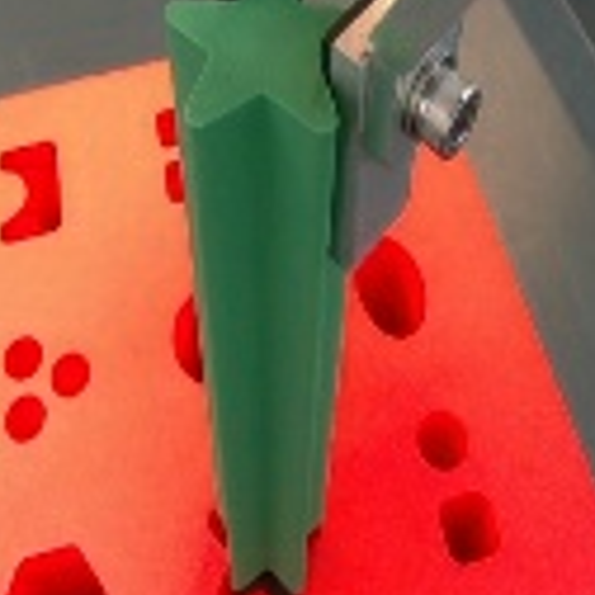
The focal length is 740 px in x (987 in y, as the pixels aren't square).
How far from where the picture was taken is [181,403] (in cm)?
26.8

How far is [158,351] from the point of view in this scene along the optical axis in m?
0.278

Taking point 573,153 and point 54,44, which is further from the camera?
point 54,44

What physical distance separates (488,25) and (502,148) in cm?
7.3

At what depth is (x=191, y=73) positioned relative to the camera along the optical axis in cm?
13.6

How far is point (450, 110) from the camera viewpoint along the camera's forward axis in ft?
0.390

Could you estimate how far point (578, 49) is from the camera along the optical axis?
0.429 meters

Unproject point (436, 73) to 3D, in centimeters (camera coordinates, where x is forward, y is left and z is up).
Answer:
(11.9, -2.2, 2.7)

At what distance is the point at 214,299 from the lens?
5.93 inches

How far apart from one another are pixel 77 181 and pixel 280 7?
0.200 m

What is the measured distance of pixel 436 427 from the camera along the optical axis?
0.274m

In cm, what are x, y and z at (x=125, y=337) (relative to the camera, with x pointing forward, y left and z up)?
(28.0, 6.6, -1.2)

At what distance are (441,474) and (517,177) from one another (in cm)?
17.0

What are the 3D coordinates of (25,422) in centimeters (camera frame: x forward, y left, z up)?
(27.3, 10.2, -3.5)

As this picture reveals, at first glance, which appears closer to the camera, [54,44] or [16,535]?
[16,535]

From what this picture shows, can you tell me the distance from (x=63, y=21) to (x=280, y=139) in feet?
1.155

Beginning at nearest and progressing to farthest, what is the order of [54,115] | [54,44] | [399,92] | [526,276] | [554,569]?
1. [399,92]
2. [554,569]
3. [54,115]
4. [526,276]
5. [54,44]

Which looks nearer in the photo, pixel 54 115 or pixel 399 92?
pixel 399 92

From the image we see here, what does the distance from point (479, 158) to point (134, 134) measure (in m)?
0.179

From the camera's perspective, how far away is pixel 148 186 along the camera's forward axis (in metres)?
0.314

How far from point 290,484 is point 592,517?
0.117m

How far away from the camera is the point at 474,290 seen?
0.293 meters

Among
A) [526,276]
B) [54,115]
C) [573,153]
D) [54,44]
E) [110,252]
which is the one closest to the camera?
[110,252]
